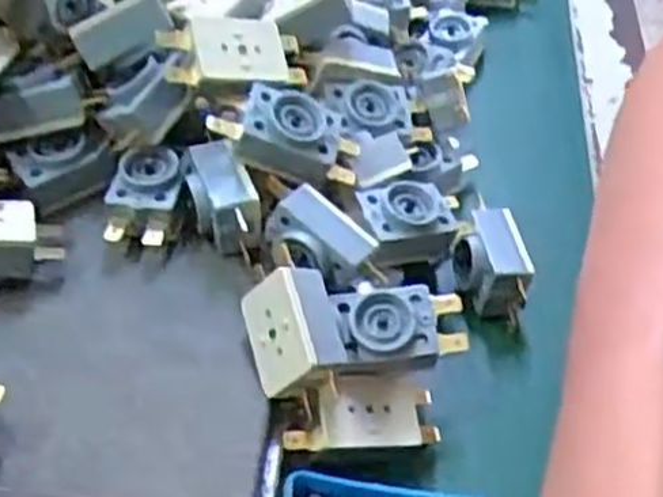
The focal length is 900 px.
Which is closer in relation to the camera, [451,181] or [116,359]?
[116,359]

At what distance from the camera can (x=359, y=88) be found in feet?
1.285

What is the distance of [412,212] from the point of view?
1.176 feet

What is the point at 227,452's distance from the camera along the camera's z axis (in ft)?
0.972

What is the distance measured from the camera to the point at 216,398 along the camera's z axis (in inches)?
12.19

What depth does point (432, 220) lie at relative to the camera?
0.357m

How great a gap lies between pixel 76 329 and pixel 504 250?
0.169 metres

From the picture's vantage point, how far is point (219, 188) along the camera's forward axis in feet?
1.093

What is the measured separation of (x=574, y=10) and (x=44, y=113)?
0.320 m

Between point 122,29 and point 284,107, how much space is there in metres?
0.073

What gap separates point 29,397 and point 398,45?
24.1cm

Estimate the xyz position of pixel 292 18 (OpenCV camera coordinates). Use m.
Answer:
(-0.016, -0.098, 0.382)

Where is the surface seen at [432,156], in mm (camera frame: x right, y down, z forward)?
(46, -42, 409)

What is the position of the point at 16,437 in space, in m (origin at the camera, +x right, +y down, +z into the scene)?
(-0.105, 0.063, 0.300)

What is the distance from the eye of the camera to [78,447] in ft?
0.981

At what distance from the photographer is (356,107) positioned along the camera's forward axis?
1.280 ft

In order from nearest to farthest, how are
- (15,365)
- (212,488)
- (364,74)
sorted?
(212,488), (15,365), (364,74)

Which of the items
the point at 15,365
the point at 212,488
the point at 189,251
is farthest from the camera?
the point at 189,251

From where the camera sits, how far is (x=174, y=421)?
0.305 metres

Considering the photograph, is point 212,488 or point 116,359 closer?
point 212,488

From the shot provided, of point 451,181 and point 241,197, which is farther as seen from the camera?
point 451,181

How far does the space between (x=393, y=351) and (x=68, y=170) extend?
147mm

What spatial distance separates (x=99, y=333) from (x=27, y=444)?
4.6 cm
